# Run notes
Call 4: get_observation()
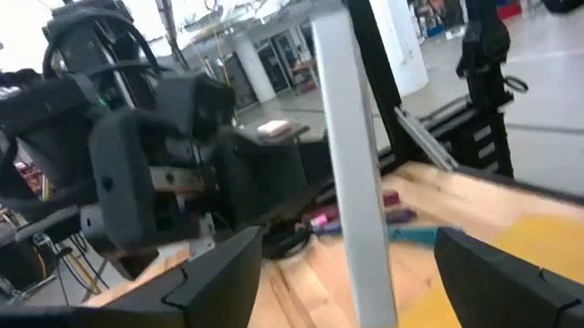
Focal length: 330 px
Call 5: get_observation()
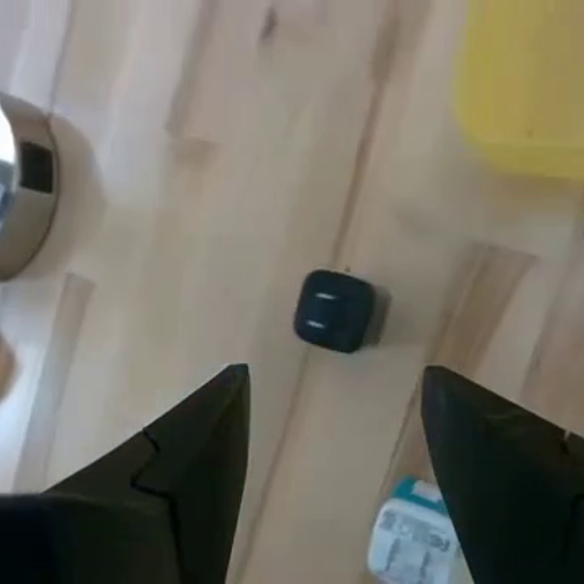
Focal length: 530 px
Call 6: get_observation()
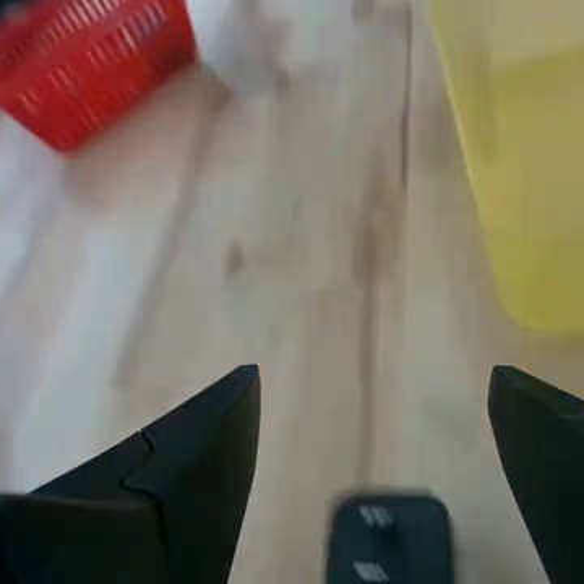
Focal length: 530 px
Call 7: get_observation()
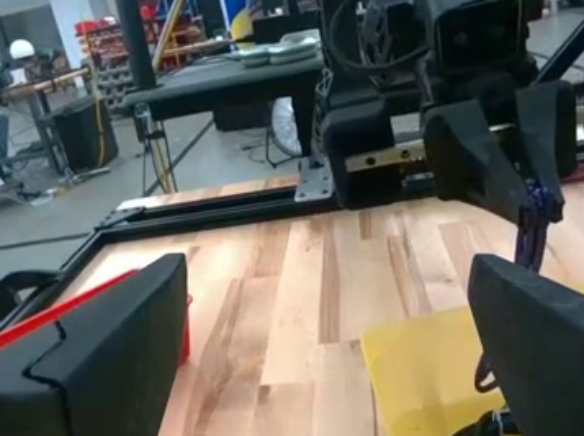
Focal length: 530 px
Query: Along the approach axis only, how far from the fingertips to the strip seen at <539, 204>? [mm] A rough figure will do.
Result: It's 117 mm.
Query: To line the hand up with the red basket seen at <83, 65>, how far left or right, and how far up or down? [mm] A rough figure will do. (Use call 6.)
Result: 168 mm left and 81 mm up, roughly.
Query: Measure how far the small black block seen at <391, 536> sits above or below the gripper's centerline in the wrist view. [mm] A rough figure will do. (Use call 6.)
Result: 44 mm down relative to the gripper axis.
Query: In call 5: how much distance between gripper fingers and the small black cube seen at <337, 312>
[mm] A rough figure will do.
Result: My estimate: 111 mm.
